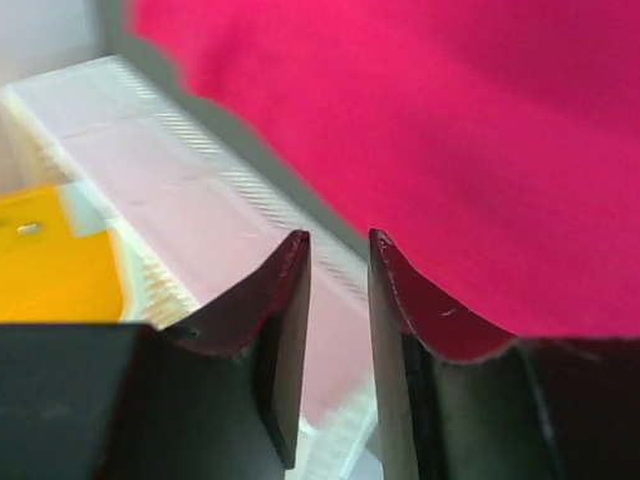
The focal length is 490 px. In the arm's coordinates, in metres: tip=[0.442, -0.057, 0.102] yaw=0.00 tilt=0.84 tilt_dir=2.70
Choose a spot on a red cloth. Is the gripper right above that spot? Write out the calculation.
Red cloth: at (485, 60)
Where the gripper would land: (476, 156)
Gap right in the picture: about -0.002 m
Gap up in the picture: about 0.039 m
Picture right, in the arm's axes = (cos(yaw), sin(yaw)) = (cos(0.00), sin(0.00)) = (1.000, 0.000)
Picture up, in the arm's axes = (-sin(yaw), cos(yaw)) = (0.000, 1.000)
Move = gap right * picture right + gap up * picture up = -0.002 * (1.000, 0.000) + 0.039 * (0.000, 1.000) = (-0.002, 0.039) m
New position = tip + move = (0.442, -0.057) + (-0.002, 0.039) = (0.440, -0.018) m
Distance to move = sqrt((-0.002)^2 + 0.039^2) = 0.039 m
Lined up (within 0.02 m)? 0.039 >= 0.02, so no
